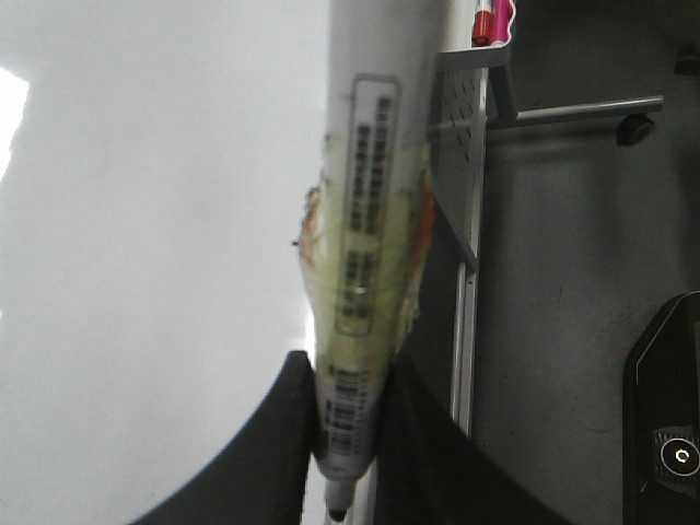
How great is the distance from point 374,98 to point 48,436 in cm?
19.9

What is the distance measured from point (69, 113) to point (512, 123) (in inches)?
45.04

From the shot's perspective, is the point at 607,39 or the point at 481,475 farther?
the point at 607,39

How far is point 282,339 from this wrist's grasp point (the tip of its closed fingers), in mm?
134

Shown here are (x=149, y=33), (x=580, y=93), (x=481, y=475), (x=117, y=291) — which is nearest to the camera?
(x=481, y=475)

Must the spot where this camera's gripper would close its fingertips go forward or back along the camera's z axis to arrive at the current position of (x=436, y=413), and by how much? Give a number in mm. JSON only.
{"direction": "back", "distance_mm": 28}

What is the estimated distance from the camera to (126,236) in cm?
23.7

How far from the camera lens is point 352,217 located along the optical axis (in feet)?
0.27

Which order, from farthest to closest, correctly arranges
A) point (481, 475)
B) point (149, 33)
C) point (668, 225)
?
1. point (668, 225)
2. point (149, 33)
3. point (481, 475)

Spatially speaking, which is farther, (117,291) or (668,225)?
(668,225)

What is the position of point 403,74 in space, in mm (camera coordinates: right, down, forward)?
(7, -22, 71)

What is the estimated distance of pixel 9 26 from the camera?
24.7cm

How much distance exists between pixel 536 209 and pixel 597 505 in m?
0.57

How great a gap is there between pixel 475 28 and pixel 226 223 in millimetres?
369

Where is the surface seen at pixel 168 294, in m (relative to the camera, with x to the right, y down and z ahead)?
(-0.079, 0.024, 0.236)

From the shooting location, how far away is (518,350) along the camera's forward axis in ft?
3.37

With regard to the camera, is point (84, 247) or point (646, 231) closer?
point (84, 247)

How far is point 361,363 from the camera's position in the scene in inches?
3.70

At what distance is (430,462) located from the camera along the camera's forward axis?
2.95 inches

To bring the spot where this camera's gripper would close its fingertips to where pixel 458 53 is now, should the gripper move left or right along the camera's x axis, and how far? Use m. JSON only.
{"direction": "right", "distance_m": 0.102}

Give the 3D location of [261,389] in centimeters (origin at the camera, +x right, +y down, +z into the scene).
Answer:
(-3.9, 6.5, 23.6)

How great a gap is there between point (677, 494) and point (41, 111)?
2.982ft

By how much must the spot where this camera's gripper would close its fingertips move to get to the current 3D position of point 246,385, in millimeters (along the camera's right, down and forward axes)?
(-45, 30, 118)

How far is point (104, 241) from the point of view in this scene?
0.23 m

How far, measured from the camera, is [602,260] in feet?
3.47

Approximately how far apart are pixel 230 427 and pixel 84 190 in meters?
0.12

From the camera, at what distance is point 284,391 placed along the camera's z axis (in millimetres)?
94
